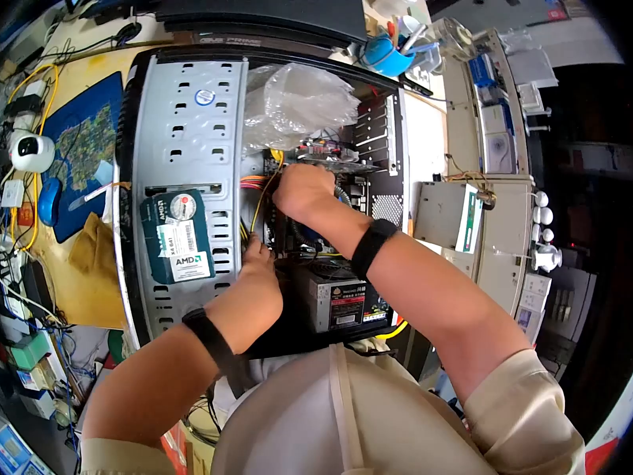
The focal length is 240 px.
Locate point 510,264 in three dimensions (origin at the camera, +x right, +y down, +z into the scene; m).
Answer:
(1.006, 0.124, 0.955)

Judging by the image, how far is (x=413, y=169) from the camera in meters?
0.568

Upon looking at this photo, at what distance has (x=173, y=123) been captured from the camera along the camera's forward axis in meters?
0.224

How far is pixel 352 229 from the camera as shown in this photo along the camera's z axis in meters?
0.239

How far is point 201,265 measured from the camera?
0.259m

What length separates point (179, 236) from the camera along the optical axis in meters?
0.246

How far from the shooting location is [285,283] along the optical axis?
0.383m

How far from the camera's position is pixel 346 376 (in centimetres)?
19.9

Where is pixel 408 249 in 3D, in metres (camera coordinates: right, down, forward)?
(0.091, 0.011, 0.227)

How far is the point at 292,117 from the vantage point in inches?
11.29

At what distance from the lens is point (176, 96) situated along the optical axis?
0.717 ft

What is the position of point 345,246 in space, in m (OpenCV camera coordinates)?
(0.029, 0.009, 0.246)
